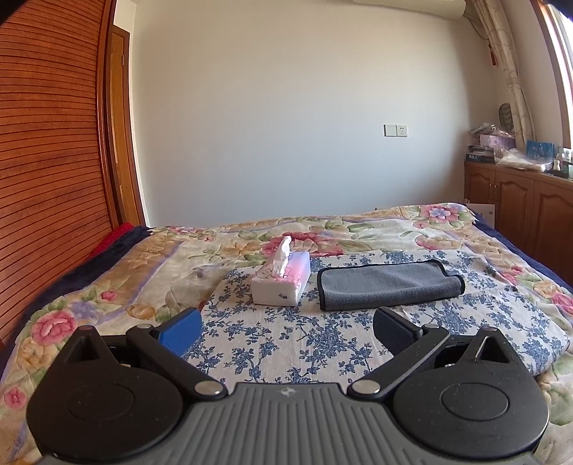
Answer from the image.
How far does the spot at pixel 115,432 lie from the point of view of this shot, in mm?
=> That's 37 mm.
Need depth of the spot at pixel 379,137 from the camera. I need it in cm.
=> 161.9 cm, roughly.
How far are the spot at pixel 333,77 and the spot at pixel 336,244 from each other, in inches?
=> Around 51.6 in, point to point.
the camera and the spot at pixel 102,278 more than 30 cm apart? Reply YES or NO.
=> YES
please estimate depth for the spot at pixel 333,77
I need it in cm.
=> Looks like 149.5 cm.
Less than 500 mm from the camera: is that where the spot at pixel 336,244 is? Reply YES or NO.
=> NO
